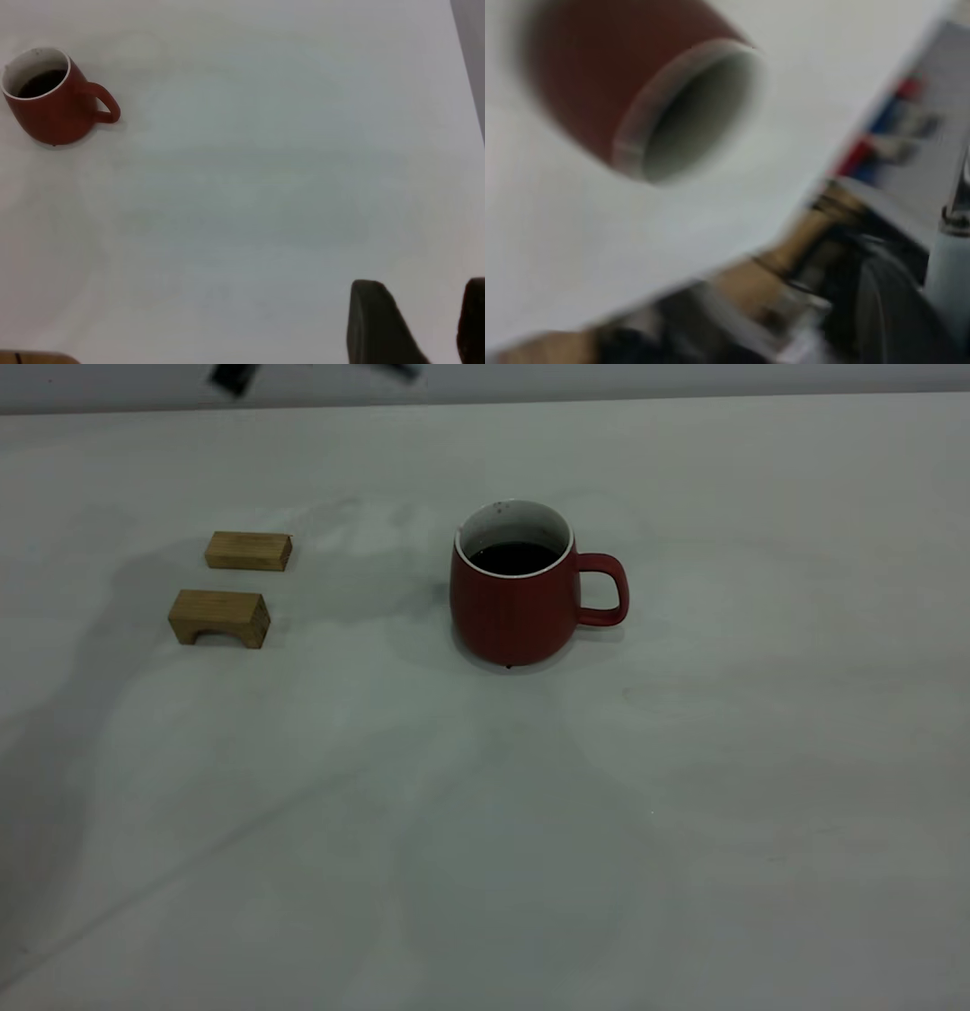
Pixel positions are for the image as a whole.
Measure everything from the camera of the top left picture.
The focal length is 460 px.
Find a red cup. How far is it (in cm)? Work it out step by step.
Pixel: (49, 99)
Edges: (17, 118), (85, 78)
Size in pixels = sqrt((85 - 17)**2 + (118 - 78)**2) = 79 px
Actual size ~ 8.9 cm
Distance = focal length * actual size / size in pixels = 460 * 8.9 / 79 = 51.8 cm
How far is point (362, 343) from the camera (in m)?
0.093
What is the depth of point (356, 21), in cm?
65.9
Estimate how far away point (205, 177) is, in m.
0.543
